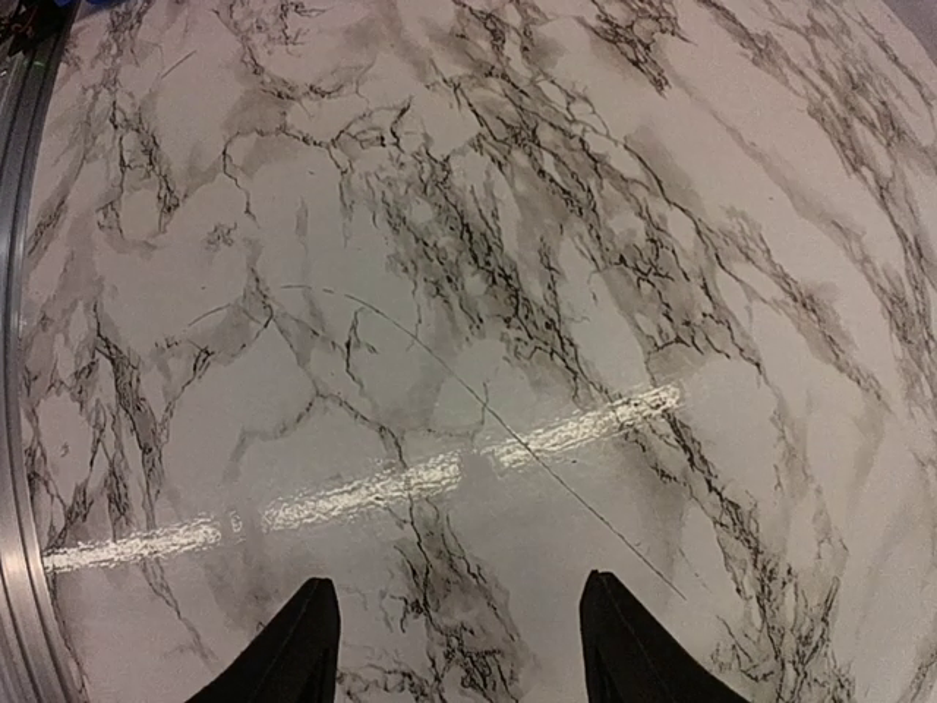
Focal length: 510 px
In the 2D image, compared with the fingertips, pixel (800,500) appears higher.
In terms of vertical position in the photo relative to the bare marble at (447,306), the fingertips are further down.
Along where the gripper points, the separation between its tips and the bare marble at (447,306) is 13.0 cm.
